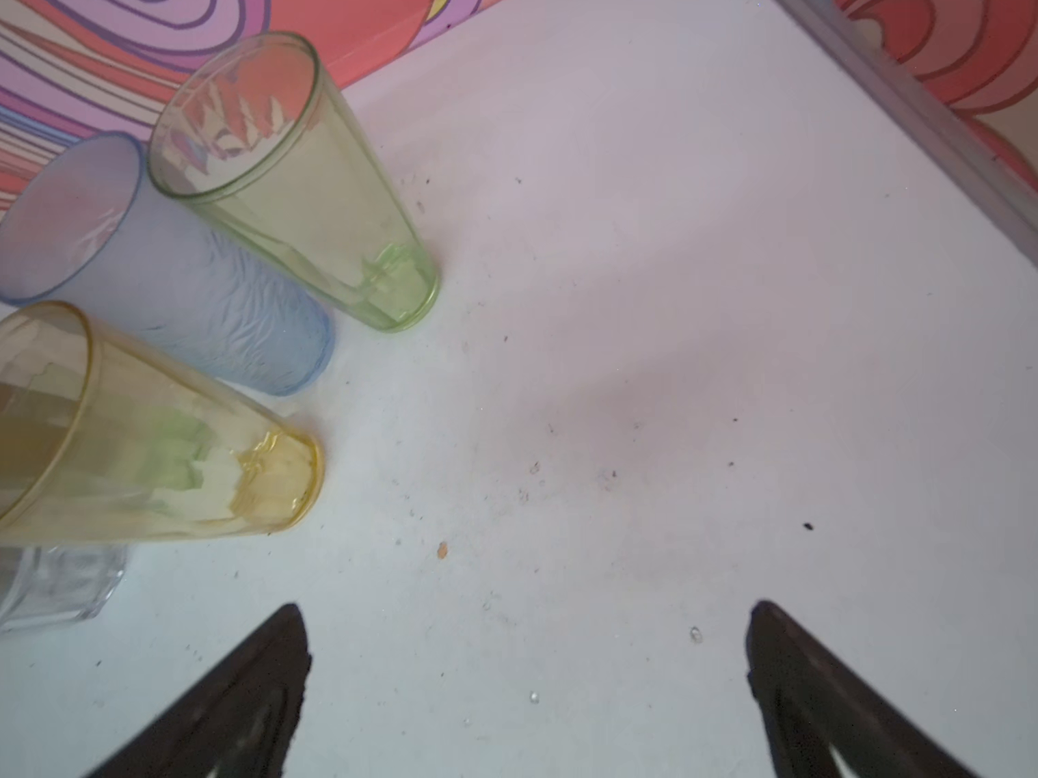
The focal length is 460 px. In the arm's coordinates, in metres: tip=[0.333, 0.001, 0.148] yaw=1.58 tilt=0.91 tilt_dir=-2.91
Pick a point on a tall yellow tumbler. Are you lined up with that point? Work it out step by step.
Tall yellow tumbler: pixel (101, 441)
Spot straight below the gripper: (596, 602)
Error right in the picture: about -0.147 m
Error up in the picture: about 0.050 m
Picture right, in the arm's axes = (cos(yaw), sin(yaw)) = (cos(1.58), sin(1.58)) = (-0.009, 1.000)
Picture up, in the arm's axes = (-sin(yaw), cos(yaw)) = (-1.000, -0.009)
Move = error right * picture right + error up * picture up = -0.147 * (-0.009, 1.000) + 0.050 * (-1.000, -0.009) = (-0.049, -0.147) m
New position = tip + move = (0.333, 0.001) + (-0.049, -0.147) = (0.284, -0.146) m
Distance to move = sqrt((-0.049)^2 + (-0.147)^2) = 0.155 m
Lined up (within 0.02 m)? 0.155 >= 0.02, so no
